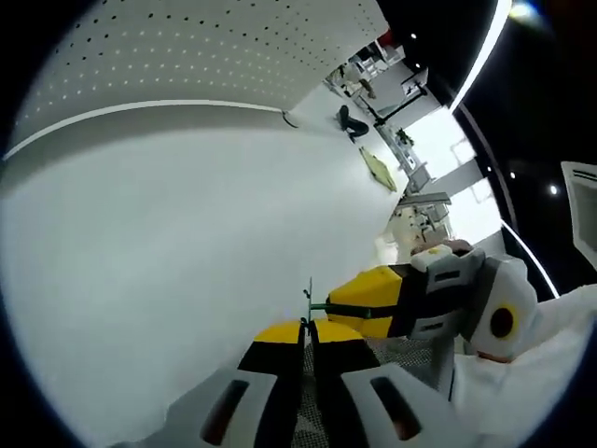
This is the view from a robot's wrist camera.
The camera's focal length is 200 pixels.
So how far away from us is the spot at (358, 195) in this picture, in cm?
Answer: Approximately 54.5 cm
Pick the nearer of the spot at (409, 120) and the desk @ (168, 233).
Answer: The desk @ (168, 233)
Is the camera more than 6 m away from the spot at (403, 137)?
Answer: No
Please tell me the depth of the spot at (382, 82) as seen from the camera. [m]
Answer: Approximately 3.868 m
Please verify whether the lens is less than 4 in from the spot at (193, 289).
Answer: No
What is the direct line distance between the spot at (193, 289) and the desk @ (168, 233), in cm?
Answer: Approximately 6.4 cm
